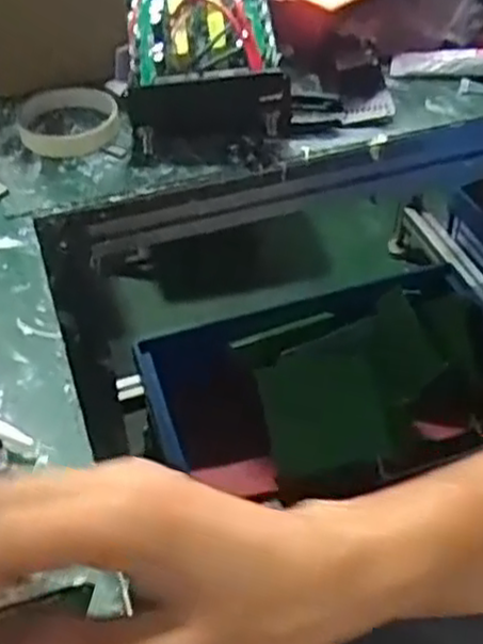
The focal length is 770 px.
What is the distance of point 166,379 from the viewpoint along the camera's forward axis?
3.599ft

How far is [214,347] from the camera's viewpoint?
113.7cm

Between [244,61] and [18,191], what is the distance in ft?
0.699

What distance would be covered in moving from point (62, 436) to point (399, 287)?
0.807 metres

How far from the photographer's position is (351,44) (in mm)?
725

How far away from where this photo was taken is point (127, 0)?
0.704 metres

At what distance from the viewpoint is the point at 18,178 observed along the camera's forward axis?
61.3 cm

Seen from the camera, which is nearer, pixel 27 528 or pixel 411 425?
pixel 27 528

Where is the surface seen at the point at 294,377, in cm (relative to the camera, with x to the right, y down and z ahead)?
(7.8, 8.2, 113.9)

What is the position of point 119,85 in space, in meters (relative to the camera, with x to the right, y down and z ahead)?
(-0.109, -0.212, 0.684)

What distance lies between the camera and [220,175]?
0.620 m

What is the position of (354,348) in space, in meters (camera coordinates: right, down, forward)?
(0.167, 0.038, 1.150)

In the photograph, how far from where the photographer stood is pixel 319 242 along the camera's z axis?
1523 millimetres

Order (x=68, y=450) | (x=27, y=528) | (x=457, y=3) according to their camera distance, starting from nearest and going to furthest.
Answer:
(x=27, y=528)
(x=68, y=450)
(x=457, y=3)

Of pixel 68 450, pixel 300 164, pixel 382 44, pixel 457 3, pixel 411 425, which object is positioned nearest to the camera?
pixel 68 450

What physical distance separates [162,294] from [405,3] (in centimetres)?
90.4

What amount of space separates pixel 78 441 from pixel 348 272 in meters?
1.238

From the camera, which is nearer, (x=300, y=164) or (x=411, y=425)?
(x=300, y=164)

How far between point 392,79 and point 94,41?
0.277 m

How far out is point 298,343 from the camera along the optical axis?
1145 mm

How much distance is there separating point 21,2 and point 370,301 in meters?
0.673

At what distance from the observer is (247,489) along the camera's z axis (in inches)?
42.41

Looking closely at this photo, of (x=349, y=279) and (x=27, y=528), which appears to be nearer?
(x=27, y=528)
